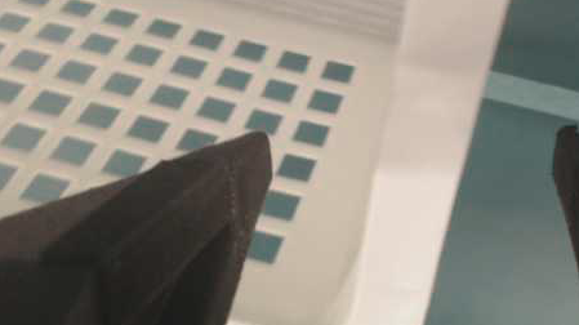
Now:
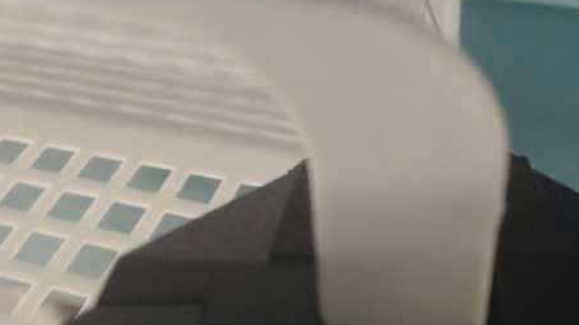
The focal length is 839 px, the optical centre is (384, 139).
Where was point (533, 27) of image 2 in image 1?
hidden
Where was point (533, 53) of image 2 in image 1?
hidden
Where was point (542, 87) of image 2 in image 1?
hidden
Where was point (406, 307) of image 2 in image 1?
out of view
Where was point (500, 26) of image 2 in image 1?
hidden
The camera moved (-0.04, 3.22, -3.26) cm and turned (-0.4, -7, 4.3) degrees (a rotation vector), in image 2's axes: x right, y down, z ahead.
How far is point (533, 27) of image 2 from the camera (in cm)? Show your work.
In image 1: hidden, so can't triangulate
Estimated depth ≈ 33.9 cm
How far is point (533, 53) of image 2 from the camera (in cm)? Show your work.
In image 1: hidden, so can't triangulate
Estimated depth ≈ 34.7 cm
